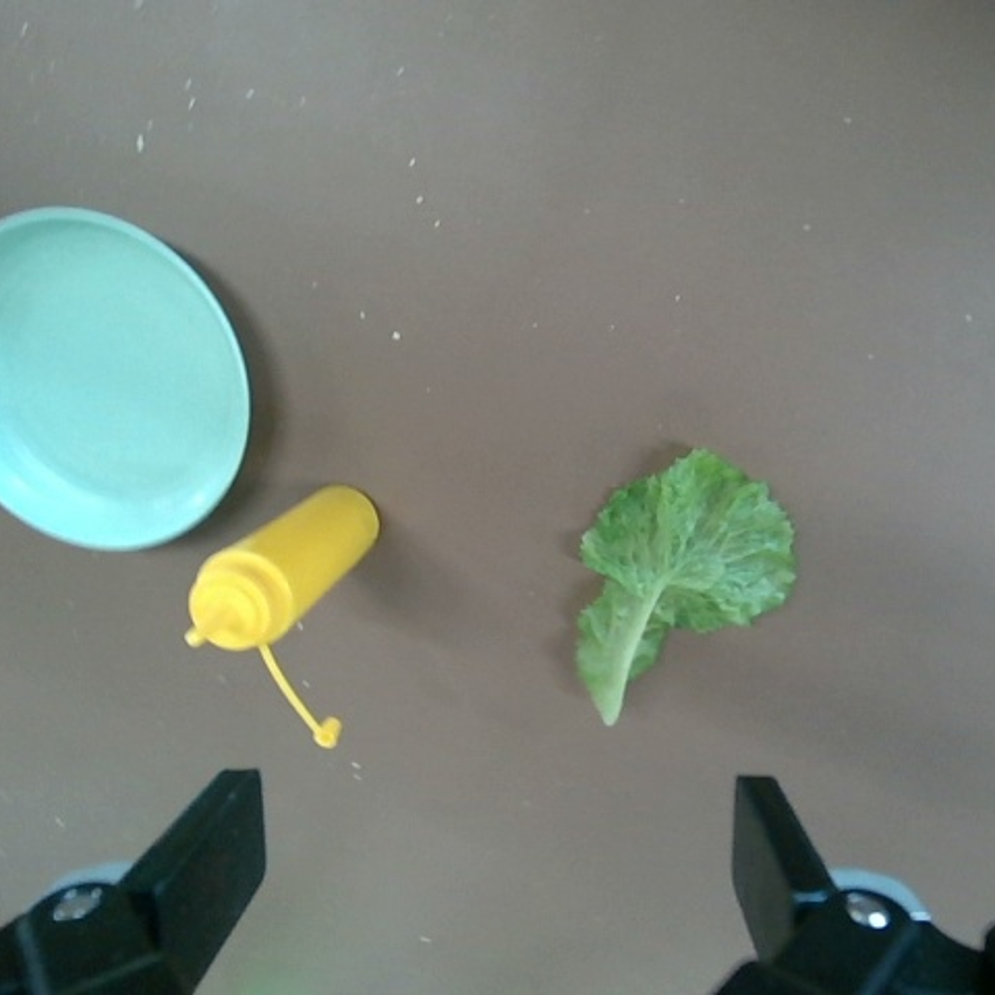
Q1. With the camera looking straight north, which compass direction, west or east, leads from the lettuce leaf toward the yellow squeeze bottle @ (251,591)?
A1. west

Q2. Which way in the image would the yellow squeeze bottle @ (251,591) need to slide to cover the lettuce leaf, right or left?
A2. right

